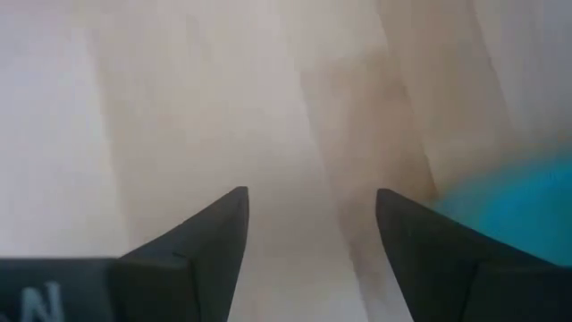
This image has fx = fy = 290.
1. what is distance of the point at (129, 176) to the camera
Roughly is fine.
14 centimetres
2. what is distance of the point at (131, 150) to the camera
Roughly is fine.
14 centimetres
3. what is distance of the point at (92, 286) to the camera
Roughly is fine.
3 centimetres
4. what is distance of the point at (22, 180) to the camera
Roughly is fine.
14 centimetres
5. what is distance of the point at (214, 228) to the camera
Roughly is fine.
7 centimetres
